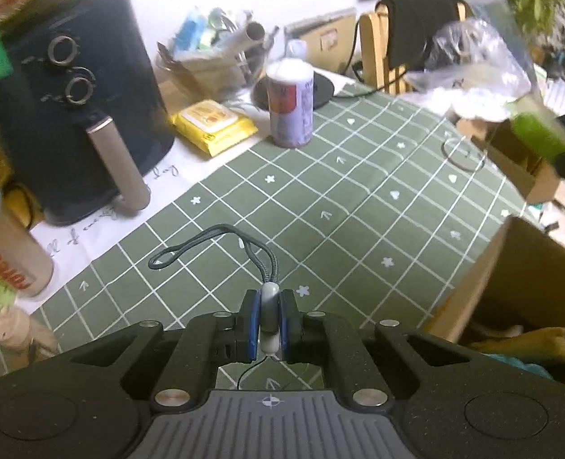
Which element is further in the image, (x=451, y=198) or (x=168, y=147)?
(x=168, y=147)

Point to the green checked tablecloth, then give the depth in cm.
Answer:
[362,201], 44.1 cm

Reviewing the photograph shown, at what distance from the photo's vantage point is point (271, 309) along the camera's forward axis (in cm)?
12.7

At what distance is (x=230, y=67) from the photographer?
0.50 metres

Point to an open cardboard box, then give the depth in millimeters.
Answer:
[511, 282], 237 millimeters

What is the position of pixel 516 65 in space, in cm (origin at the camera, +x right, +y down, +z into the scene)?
(59.8, -40.9, 61.6)

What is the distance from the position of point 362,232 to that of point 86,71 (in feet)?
1.27

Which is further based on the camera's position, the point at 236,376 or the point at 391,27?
the point at 391,27

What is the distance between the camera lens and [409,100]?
0.67 meters

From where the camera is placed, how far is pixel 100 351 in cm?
7.5

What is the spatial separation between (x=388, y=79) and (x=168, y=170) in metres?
0.53

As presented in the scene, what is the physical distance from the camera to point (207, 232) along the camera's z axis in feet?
1.37

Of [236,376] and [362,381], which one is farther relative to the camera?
[236,376]

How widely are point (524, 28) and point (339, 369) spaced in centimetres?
167.9

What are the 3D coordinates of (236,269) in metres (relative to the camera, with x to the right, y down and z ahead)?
(-0.053, 0.047, 0.386)

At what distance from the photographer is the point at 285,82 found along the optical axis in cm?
41.4

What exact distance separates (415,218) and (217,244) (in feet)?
0.85

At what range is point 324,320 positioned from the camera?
0.328ft

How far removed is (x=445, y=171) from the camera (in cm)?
46.9

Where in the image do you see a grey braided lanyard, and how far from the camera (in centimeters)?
[218,230], 42.0 centimeters
